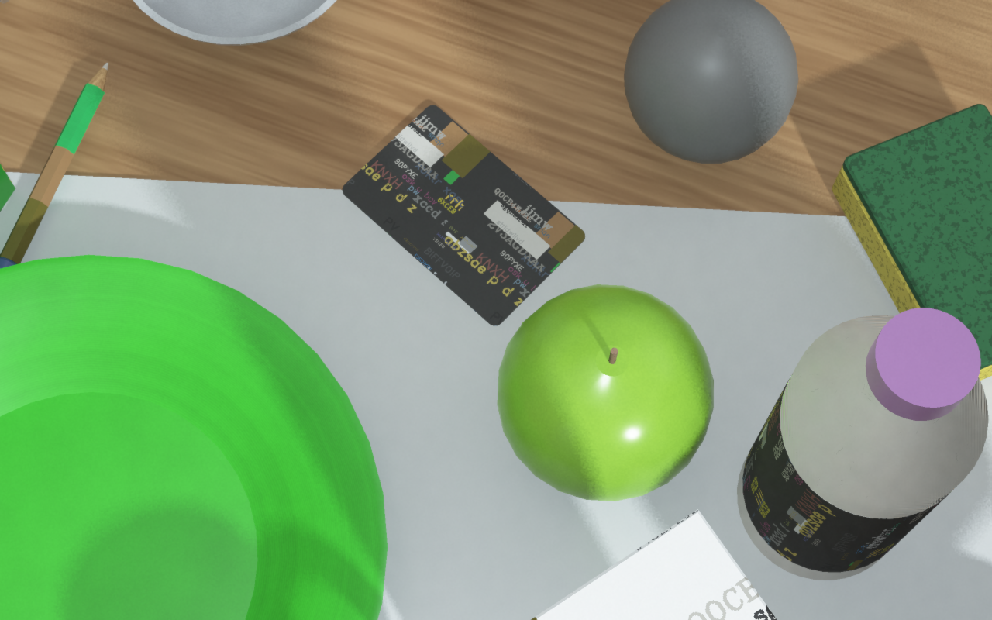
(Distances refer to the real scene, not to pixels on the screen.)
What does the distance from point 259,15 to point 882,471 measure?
13.22 inches

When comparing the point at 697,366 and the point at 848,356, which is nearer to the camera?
the point at 848,356

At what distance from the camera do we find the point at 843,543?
22.25 inches

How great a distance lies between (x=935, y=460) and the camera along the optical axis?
0.504 m

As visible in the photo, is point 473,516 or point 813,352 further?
point 473,516

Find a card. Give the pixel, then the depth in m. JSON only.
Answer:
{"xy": [463, 215], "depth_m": 0.670}

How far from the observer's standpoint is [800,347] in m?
0.653

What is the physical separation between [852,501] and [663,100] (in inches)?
7.29

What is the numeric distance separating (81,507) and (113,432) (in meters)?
0.030

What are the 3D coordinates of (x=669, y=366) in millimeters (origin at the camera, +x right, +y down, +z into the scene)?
(59, 19, 578)

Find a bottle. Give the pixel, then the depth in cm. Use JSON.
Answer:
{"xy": [864, 442], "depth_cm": 50.2}

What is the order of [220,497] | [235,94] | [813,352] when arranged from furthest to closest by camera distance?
1. [235,94]
2. [220,497]
3. [813,352]

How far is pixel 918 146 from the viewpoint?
65.2cm

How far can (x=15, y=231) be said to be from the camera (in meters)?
0.658

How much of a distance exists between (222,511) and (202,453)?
0.078ft

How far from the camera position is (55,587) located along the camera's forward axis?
0.614 meters

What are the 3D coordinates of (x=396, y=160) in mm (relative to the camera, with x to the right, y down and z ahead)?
(-40, -60, 679)

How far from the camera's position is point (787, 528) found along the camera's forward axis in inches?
22.86

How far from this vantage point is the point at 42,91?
0.691 metres
